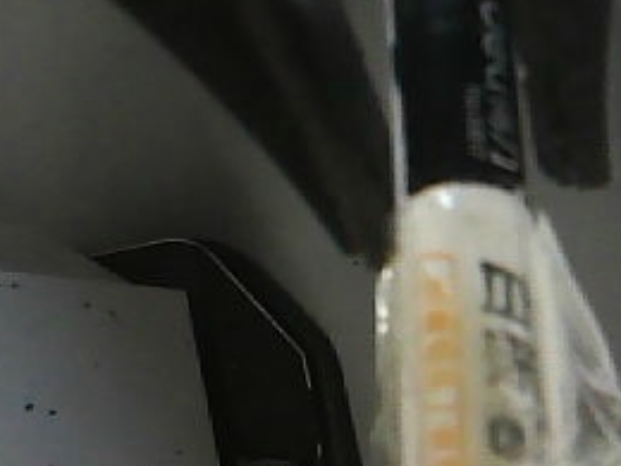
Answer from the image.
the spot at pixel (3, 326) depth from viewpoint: 72.4 cm
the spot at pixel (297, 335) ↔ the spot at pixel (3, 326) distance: 38.7 cm
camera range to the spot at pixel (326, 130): 11.9 cm
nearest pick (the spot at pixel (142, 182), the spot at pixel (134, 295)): the spot at pixel (134, 295)
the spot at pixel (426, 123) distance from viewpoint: 12.8 cm
